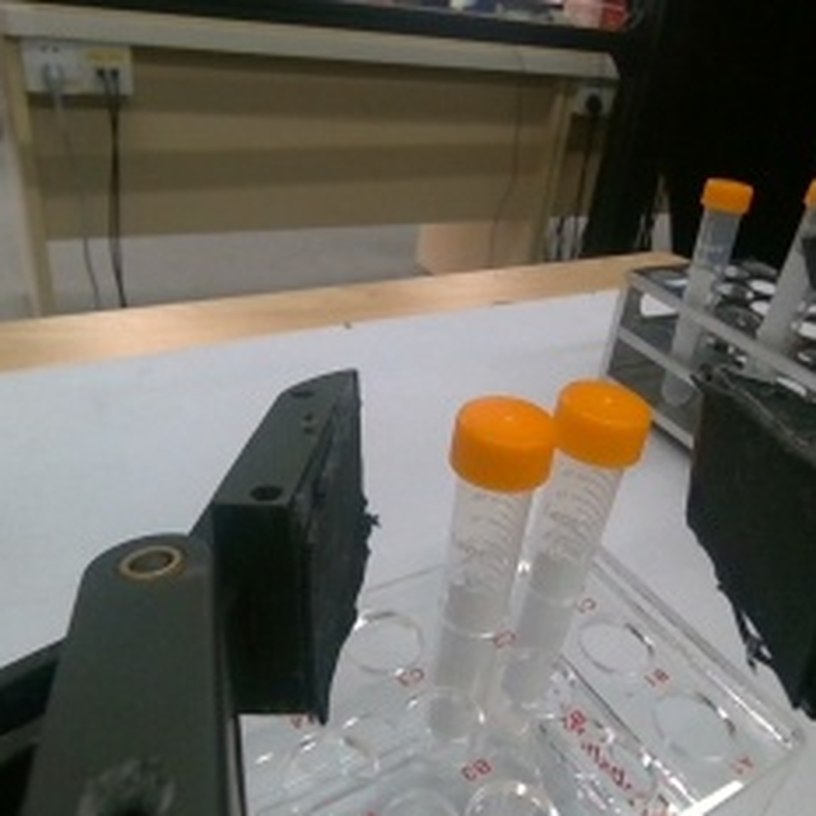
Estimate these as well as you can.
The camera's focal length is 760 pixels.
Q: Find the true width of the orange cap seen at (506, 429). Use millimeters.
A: 18 mm
